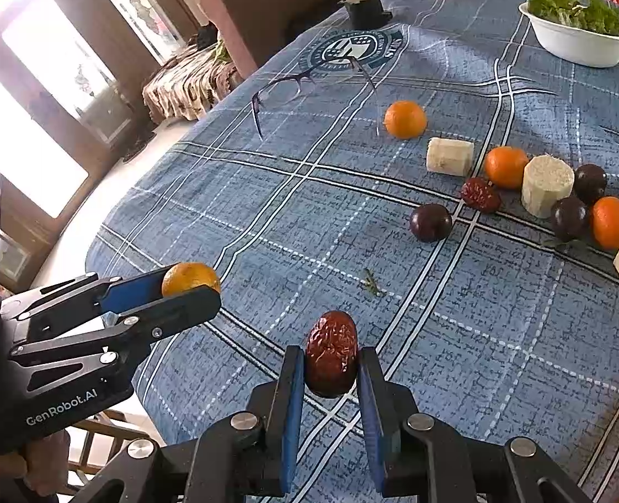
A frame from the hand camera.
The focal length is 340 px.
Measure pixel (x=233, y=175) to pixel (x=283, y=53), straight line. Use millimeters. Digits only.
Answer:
278
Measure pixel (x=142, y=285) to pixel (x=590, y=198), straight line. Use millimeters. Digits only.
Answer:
305
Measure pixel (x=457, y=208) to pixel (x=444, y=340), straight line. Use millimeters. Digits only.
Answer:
100
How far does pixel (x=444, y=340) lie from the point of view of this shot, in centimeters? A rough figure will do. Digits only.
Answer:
19
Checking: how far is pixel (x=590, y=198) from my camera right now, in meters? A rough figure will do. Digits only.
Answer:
0.18
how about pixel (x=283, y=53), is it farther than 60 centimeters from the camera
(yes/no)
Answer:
no
